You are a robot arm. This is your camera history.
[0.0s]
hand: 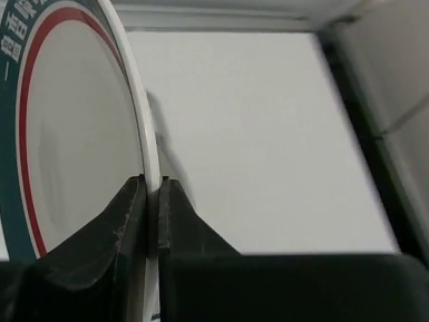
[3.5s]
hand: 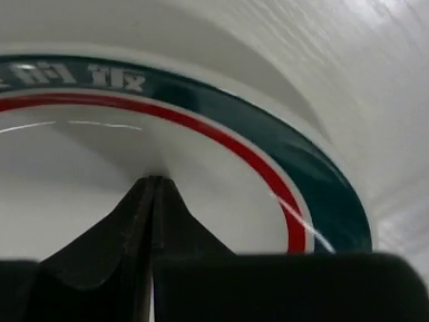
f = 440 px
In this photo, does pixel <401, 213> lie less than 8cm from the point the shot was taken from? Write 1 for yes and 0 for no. 0
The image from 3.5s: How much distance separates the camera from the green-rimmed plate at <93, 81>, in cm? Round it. ~11cm
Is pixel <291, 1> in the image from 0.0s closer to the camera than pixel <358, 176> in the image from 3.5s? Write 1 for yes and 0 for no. 0
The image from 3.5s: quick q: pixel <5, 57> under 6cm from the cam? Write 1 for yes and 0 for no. 0
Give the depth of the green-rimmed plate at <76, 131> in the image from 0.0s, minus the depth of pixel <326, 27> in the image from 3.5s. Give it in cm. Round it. 8cm
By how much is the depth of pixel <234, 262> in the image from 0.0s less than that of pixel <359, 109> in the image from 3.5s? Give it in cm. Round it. 10cm
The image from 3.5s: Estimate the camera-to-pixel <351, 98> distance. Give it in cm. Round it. ~13cm
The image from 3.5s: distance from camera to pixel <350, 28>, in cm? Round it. ~12cm
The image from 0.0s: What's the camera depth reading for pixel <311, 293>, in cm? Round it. ~3cm
